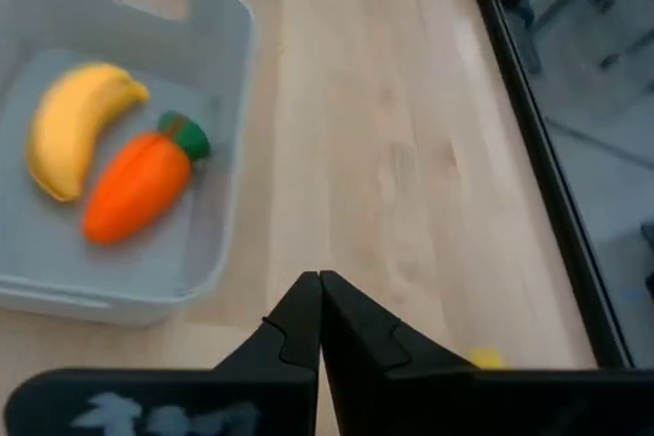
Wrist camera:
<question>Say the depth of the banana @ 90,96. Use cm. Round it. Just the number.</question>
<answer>22</answer>
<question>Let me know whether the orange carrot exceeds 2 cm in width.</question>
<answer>yes</answer>
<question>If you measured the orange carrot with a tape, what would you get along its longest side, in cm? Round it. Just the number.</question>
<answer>9</answer>
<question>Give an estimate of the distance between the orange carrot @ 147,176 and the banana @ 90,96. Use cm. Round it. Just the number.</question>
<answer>6</answer>
